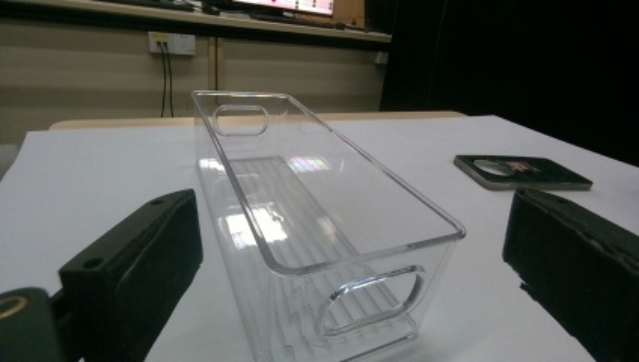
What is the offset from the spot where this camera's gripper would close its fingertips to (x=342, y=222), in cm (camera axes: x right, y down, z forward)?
(0.9, 2.6, 15.4)

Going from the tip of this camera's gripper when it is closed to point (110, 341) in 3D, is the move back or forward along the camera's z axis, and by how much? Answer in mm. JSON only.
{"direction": "back", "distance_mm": 53}

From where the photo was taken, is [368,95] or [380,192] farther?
[368,95]

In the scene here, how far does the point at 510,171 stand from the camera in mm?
412

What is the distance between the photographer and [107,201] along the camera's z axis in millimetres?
273

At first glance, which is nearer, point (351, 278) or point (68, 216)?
point (351, 278)

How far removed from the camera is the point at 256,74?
63.31 inches

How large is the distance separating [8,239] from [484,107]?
1.677m

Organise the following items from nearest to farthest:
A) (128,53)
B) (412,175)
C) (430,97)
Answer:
(412,175)
(128,53)
(430,97)

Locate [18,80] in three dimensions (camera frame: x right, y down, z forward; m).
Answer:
(-1.043, -0.348, 1.126)

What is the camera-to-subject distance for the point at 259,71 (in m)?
1.607

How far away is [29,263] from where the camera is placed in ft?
0.673

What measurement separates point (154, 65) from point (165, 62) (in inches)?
1.73

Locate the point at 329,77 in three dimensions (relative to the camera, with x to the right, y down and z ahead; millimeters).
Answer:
(53, -582, 1843)

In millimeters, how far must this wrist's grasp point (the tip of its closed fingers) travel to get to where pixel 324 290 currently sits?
41

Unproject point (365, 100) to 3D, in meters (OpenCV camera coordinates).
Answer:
(0.287, -0.509, 2.063)

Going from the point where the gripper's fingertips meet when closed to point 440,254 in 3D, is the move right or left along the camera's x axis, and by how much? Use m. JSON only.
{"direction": "right", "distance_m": 0.047}

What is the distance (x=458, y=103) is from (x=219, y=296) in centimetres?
168.5

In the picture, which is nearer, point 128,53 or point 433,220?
point 433,220

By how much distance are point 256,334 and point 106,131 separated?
0.360 metres

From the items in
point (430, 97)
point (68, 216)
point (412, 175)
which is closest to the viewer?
point (68, 216)

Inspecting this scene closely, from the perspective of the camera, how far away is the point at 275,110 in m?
0.345

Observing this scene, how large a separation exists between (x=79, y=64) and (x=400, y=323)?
147.4 centimetres

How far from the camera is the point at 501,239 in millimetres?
293

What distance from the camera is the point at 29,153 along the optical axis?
12.84 inches

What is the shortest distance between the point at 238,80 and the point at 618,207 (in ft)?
4.900

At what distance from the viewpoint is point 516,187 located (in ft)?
1.265
